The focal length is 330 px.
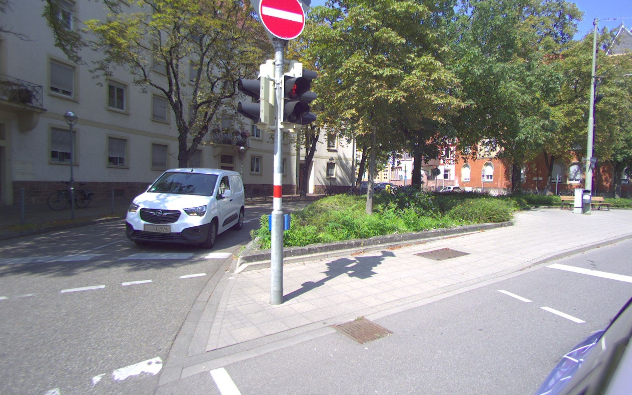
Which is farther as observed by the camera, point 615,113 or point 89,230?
point 615,113

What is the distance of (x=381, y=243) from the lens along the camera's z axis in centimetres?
767

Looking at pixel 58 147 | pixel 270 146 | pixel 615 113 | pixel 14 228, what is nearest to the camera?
pixel 14 228

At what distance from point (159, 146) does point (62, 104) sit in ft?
20.7

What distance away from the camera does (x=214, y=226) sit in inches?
291

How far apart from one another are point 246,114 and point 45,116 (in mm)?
15709

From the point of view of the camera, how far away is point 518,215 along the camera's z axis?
45.5ft

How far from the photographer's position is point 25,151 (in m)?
14.0

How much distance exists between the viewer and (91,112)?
16.9m

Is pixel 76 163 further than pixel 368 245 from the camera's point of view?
Yes

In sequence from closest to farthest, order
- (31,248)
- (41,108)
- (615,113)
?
(31,248), (41,108), (615,113)

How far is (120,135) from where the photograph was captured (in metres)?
18.6

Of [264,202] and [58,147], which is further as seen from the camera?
[264,202]

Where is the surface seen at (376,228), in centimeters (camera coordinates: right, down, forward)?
(159, 84, 811)

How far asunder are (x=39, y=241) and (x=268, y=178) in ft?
75.6

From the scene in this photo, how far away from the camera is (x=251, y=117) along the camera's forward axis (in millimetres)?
4003

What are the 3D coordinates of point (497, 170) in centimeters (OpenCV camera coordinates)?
(2422, -290, 4271)

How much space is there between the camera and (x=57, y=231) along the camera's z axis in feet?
29.8

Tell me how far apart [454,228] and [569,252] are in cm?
265

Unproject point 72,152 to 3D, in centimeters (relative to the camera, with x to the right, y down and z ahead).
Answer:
(-973, -161, 1331)

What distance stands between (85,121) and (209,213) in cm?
1386

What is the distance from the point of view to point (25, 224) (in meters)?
8.91

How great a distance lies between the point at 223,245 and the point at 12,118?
12.5 m
